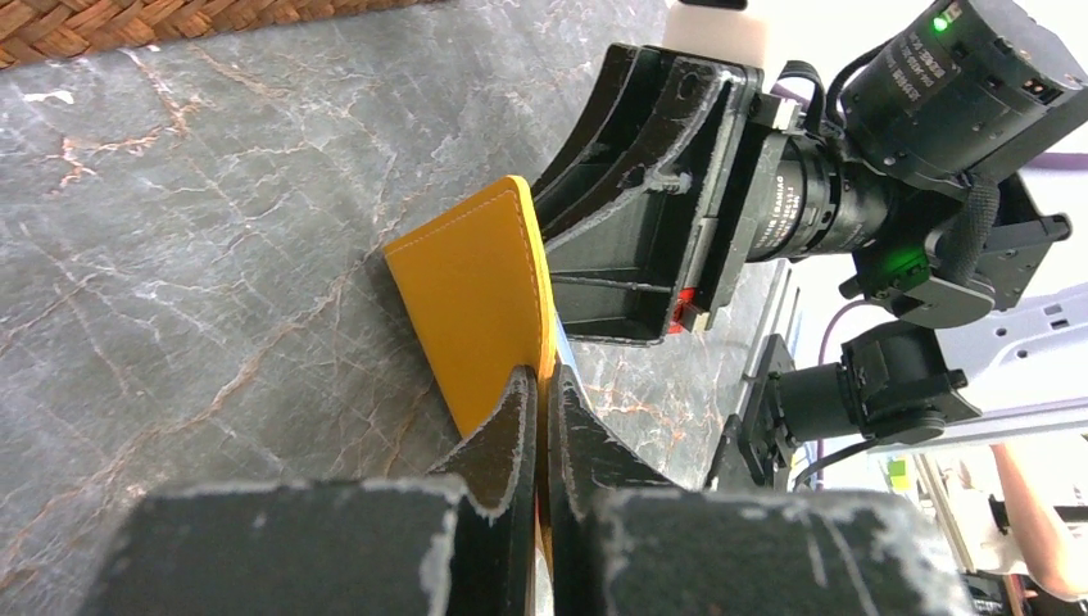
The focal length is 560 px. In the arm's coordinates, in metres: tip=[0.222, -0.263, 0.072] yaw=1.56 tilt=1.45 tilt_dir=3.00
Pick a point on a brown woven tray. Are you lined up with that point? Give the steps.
Brown woven tray: pixel (50, 28)
Spot straight below the gripper: (397, 429)
Error right in the picture ≈ -0.120 m
Error up in the picture ≈ 0.063 m
Picture right, in the arm's axes = (cos(yaw), sin(yaw)) = (cos(1.56), sin(1.56)) = (0.011, 1.000)
Picture up, in the arm's axes = (-sin(yaw), cos(yaw)) = (-1.000, 0.011)
Move = error right × picture right + error up × picture up = -0.120 × (0.011, 1.000) + 0.063 × (-1.000, 0.011) = (-0.064, -0.119) m
Goal = tip + move = (0.222, -0.263) + (-0.064, -0.119) = (0.158, -0.382) m
Length of the move = √((-0.064)² + (-0.119)²) = 0.135 m
Lined up (within 0.02 m)? 0.135 ≥ 0.02, so no
